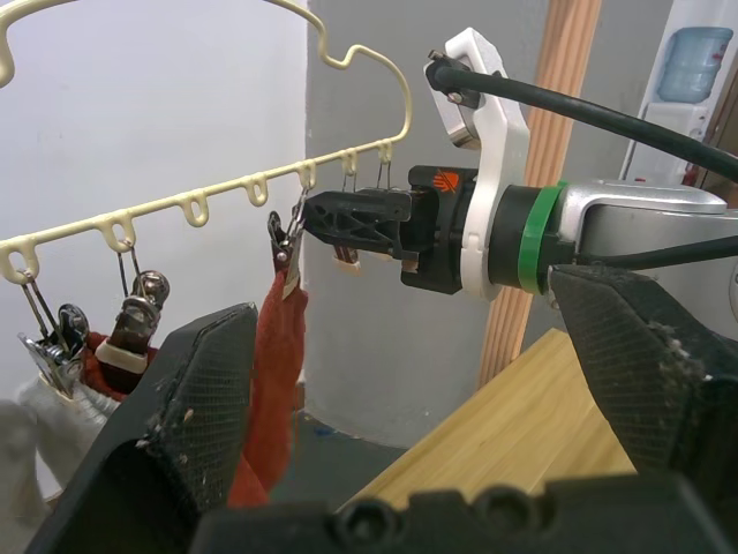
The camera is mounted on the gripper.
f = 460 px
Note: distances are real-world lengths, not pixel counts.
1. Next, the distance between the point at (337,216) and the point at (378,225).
0.021 m.
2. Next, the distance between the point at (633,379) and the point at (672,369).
0.010 m.
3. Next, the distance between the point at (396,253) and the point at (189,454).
0.136 m.
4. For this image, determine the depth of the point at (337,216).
0.200 m.
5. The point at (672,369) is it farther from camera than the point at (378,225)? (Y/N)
N.
